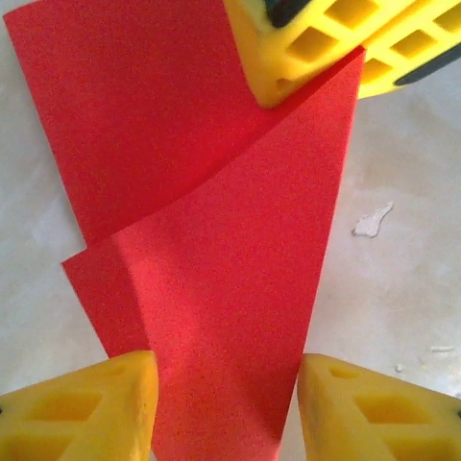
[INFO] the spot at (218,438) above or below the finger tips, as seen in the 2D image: below
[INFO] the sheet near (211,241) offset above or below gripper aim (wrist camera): 2.4 cm up
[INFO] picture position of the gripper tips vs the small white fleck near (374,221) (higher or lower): lower
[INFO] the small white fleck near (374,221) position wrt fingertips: 4.7 cm to the right, 2.2 cm up, 4.3 cm forward
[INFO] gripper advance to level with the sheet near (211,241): 2.3 cm
